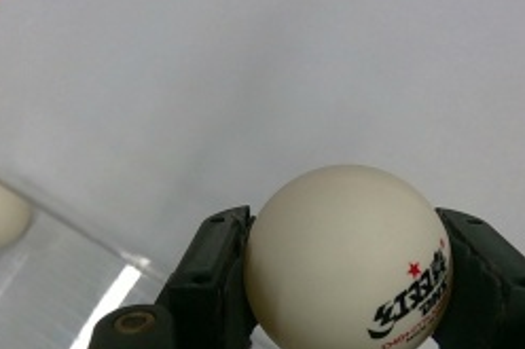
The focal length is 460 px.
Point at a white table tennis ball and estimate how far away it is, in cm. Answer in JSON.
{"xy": [348, 267], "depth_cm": 8.0}
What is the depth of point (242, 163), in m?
0.279
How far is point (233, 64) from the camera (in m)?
0.288
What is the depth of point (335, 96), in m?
0.283
